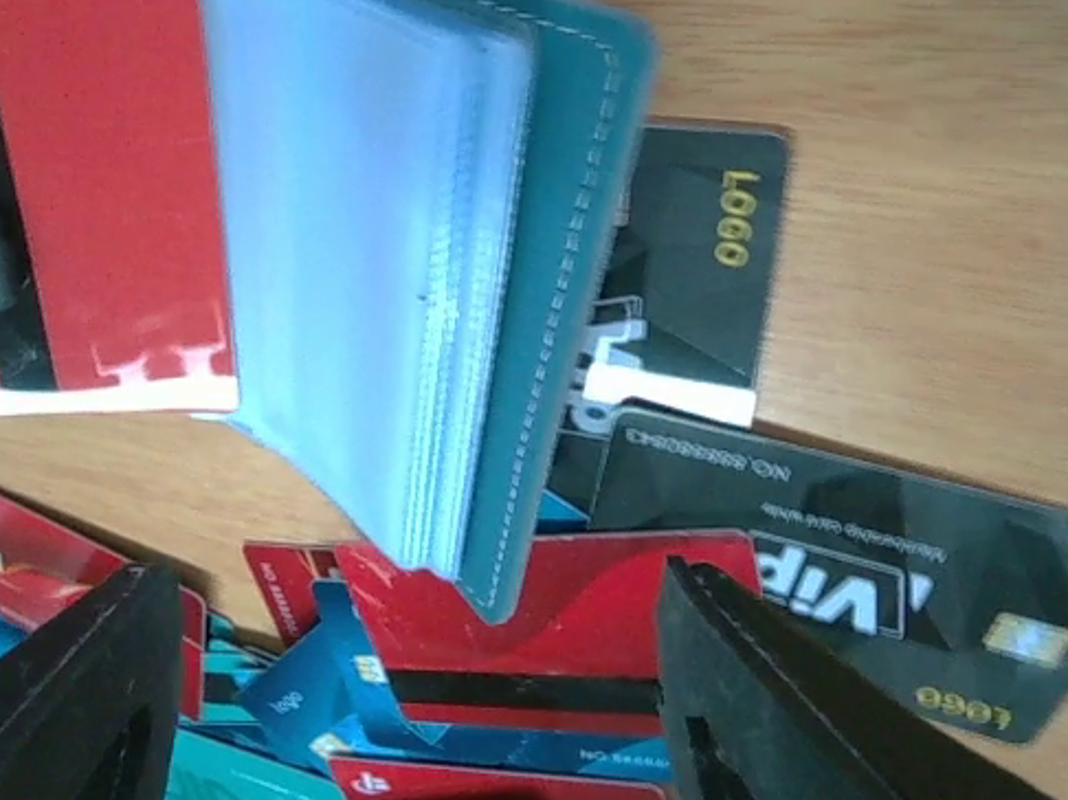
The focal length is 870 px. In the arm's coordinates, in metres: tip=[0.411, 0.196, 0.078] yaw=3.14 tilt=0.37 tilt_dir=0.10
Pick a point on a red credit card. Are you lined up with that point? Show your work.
Red credit card: pixel (568, 664)
Going straight down, the gripper lands at: (529, 387)
Gap right in the picture ≈ 0.009 m
Gap up in the picture ≈ -0.077 m
Picture right, in the arm's axes = (cos(yaw), sin(yaw)) = (cos(3.14), sin(3.14)) = (-1.000, 0.002)
Picture up, in the arm's axes = (-sin(yaw), cos(yaw)) = (-0.002, -1.000)
Move = gap right · picture right + gap up · picture up = 0.009 · (-1.000, 0.002) + (-0.077) · (-0.002, -1.000) = (-0.009, 0.077) m
Goal = tip + move = (0.411, 0.196) + (-0.009, 0.077) = (0.402, 0.273) m
Length of the move = √((-0.009)² + 0.077²) = 0.078 m
Lined up (within 0.02 m)? 0.078 ≥ 0.02, so no
